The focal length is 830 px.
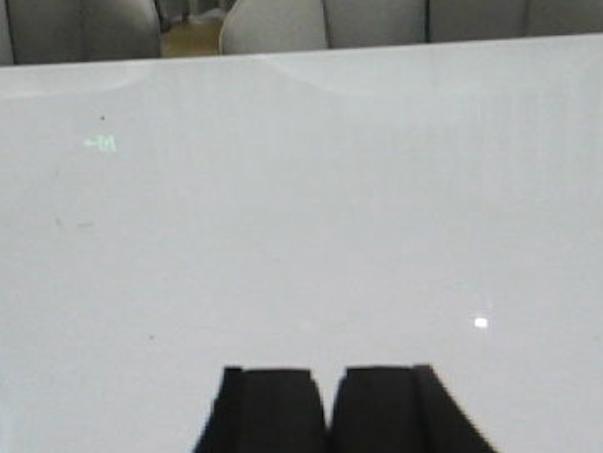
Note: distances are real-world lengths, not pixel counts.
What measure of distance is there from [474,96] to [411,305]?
33.4cm

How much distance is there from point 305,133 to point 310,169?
2.86 inches

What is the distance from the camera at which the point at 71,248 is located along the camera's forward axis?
0.550 metres

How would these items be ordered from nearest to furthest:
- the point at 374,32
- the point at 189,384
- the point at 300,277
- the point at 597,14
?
the point at 189,384 < the point at 300,277 < the point at 597,14 < the point at 374,32

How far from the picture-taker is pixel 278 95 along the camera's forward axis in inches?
30.87

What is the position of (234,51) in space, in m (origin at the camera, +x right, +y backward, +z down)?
(-0.080, -0.997, -0.211)

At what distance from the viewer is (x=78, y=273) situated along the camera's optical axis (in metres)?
0.520

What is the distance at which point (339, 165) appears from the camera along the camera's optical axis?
629mm

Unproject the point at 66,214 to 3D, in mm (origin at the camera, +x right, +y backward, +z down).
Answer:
(-167, -595, -9)

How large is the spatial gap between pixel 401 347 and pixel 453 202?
16.3 centimetres

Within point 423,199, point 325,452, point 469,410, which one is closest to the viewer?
point 325,452

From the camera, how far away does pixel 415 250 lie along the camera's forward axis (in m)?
0.506

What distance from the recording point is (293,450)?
0.312 ft

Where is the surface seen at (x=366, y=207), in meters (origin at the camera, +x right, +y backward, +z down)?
(0.044, -0.562, -0.013)

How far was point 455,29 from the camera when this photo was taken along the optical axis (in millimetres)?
1043

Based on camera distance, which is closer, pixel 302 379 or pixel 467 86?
pixel 302 379

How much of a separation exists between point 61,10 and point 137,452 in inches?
38.13

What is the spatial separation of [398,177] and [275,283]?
0.157 metres

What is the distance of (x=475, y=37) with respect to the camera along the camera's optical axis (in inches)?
40.72

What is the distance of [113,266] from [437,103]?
13.42 inches

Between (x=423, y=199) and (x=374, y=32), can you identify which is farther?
(x=374, y=32)

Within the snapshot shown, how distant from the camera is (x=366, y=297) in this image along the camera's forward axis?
1.522ft

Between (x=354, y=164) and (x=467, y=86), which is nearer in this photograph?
(x=354, y=164)
